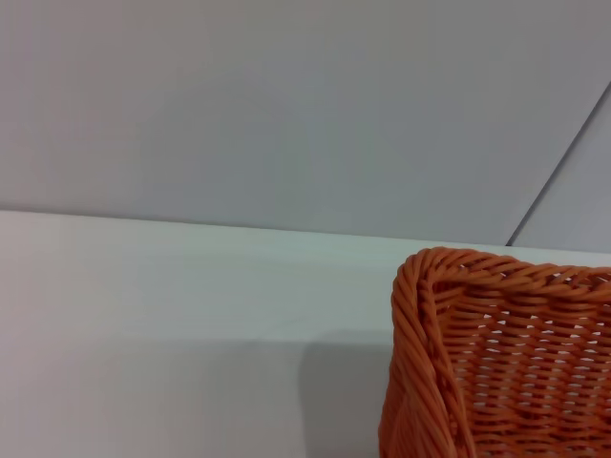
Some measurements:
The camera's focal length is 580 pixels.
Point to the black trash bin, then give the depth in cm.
Not visible
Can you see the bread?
No
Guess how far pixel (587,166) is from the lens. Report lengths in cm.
42.5 centimetres
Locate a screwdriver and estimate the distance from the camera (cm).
Not in frame
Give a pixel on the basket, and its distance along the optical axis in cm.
(496,363), 31.7 centimetres
